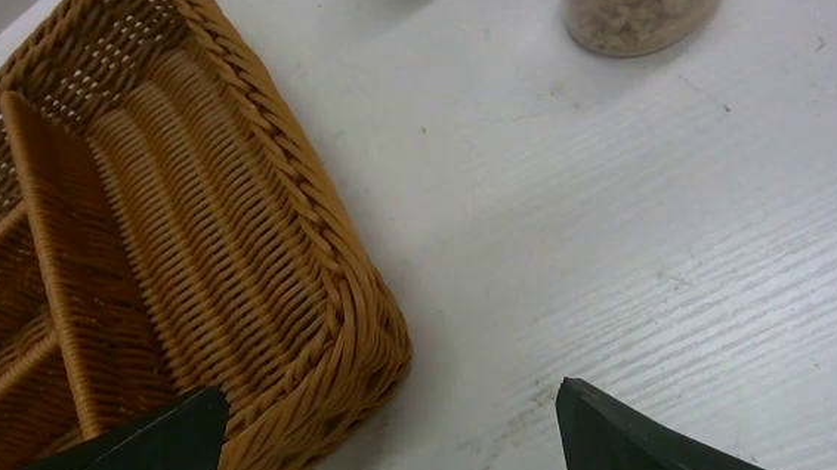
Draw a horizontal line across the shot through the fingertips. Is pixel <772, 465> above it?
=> No.
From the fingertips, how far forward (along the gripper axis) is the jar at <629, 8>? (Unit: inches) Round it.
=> 6 in.
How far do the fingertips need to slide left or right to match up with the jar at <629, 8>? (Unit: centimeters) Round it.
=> Should be 9 cm right.
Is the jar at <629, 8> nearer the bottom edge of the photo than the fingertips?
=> No.
